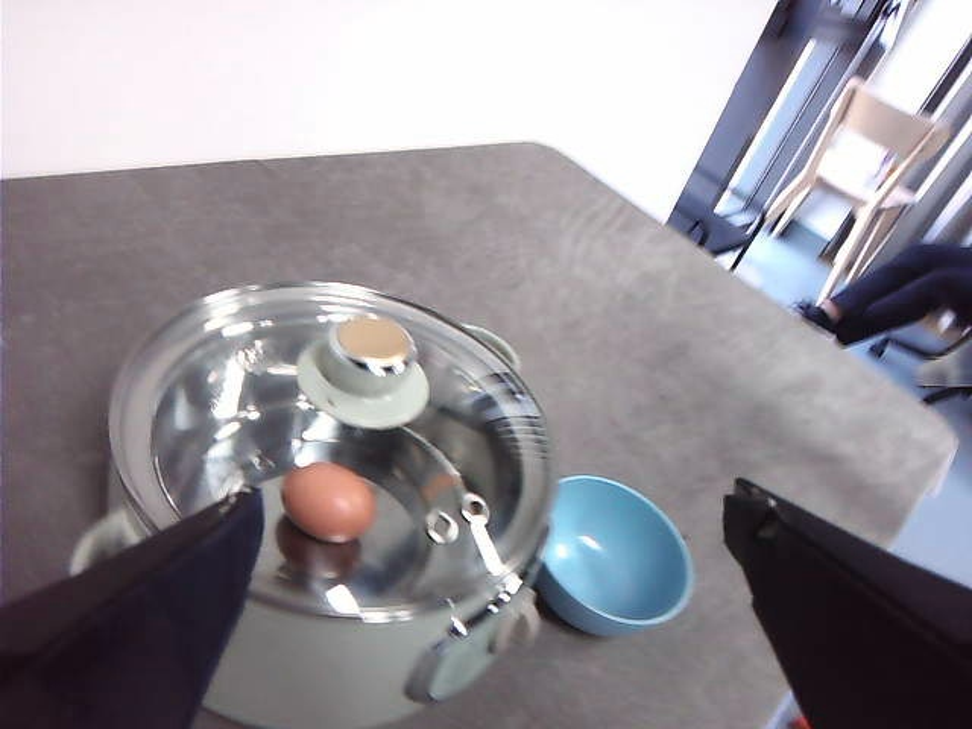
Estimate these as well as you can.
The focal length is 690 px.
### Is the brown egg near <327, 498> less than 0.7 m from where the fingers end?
Yes.

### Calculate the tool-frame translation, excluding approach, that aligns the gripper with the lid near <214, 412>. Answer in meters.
0.168 to the left, 0.098 down

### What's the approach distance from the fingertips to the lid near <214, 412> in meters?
0.260

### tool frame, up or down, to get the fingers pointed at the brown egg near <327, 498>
down

